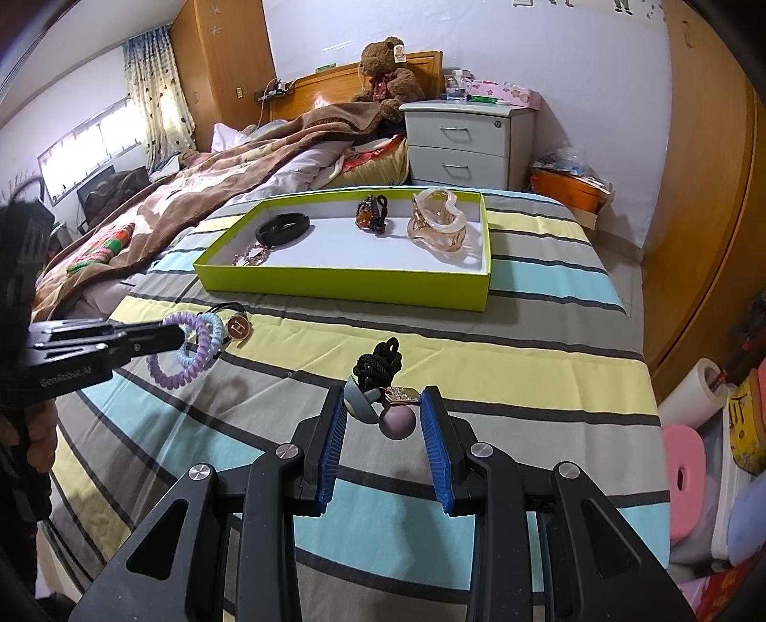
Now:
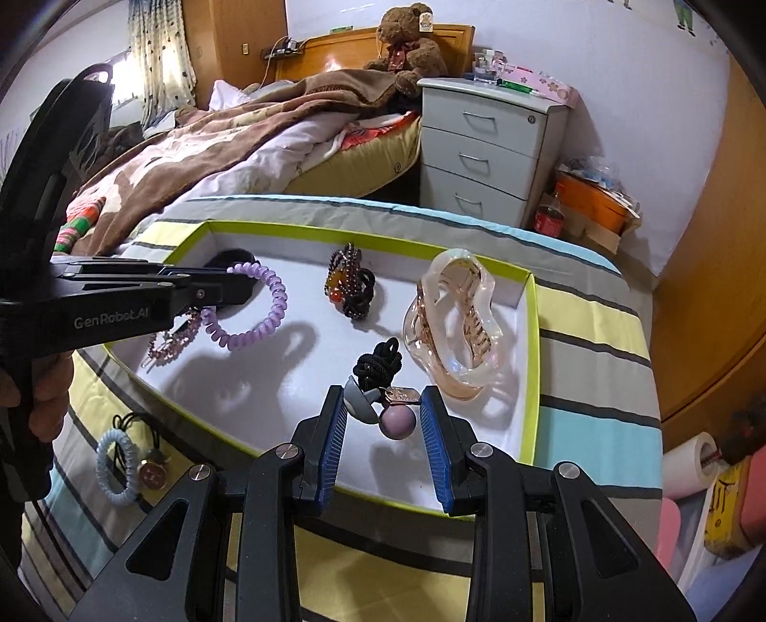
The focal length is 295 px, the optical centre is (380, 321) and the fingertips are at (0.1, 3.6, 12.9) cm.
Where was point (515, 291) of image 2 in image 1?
[474, 212]
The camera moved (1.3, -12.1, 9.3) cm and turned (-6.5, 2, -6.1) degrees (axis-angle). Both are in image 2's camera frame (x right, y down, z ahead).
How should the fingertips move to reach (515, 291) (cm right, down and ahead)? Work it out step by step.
Match in image 1: (474, 212)
Lens distortion: too large to triangulate
Depth ≈ 18.7 cm
Right of the camera ≈ 9.3 cm
Down from the camera ≈ -2.0 cm
Offset = (right, down, depth) - fingertips = (9.3, -2.0, 18.7) - (0.1, 3.6, 12.9) = (9.2, -5.6, 5.8) cm
Between the fingers? no
